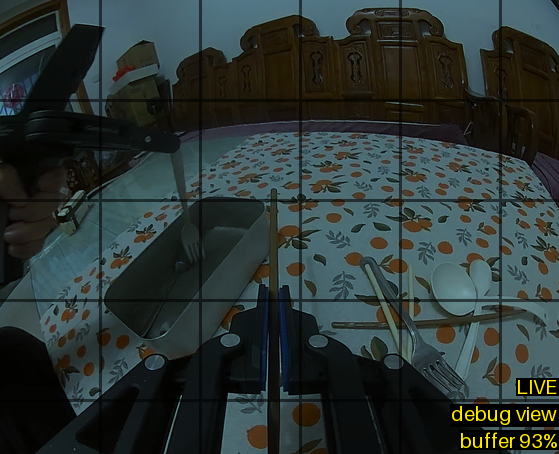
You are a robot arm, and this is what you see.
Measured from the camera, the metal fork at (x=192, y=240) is 30.2 centimetres away.
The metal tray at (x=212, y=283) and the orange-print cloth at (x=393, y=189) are 31.2 centimetres apart.
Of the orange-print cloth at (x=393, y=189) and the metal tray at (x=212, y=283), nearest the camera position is the metal tray.
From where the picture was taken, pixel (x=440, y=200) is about 31.4 centimetres away.
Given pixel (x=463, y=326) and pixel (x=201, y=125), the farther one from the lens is pixel (x=201, y=125).
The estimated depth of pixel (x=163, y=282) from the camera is 28.7 centimetres.
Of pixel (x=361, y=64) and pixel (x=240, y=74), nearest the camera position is pixel (x=361, y=64).
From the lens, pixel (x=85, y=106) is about 146.3 centimetres away.
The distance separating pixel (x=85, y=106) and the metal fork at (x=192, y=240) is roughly 230.9 centimetres.
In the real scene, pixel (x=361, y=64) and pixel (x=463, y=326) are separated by 128.0 centimetres, point to point.
